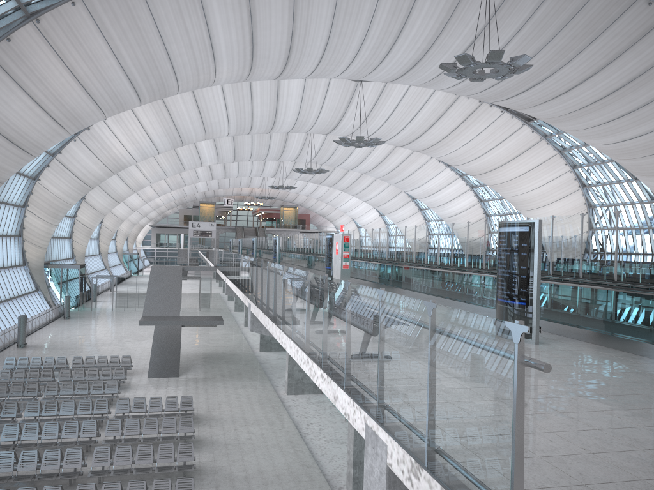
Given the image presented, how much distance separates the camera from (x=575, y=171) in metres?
50.6

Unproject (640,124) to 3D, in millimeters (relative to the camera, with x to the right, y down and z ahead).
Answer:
(19372, -7484, 35025)

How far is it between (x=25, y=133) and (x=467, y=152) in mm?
37421

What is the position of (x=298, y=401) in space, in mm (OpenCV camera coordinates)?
(-1174, 6479, 23403)

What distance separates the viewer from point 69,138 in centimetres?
4078

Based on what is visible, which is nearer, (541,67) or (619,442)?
(619,442)

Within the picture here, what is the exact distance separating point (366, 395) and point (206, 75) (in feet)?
93.8

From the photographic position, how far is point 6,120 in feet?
84.6

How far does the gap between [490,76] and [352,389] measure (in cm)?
2317

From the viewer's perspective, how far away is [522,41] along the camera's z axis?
99.2 ft

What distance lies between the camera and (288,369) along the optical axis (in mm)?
24375

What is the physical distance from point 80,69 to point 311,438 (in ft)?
63.0

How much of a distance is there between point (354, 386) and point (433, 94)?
1714 inches

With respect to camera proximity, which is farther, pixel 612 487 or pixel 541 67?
pixel 541 67

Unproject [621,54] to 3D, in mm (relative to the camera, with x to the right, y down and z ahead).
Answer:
(15910, -10291, 30573)

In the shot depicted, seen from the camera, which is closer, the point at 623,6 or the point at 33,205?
the point at 623,6

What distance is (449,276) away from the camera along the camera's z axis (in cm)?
1389

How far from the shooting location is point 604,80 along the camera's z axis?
32532 mm

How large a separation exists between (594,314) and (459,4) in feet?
75.4

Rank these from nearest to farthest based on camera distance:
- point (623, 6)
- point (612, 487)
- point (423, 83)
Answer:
1. point (612, 487)
2. point (623, 6)
3. point (423, 83)

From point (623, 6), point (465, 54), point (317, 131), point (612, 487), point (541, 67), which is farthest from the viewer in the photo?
point (317, 131)

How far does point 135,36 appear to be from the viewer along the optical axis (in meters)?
25.4

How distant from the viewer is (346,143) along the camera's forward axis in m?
43.1
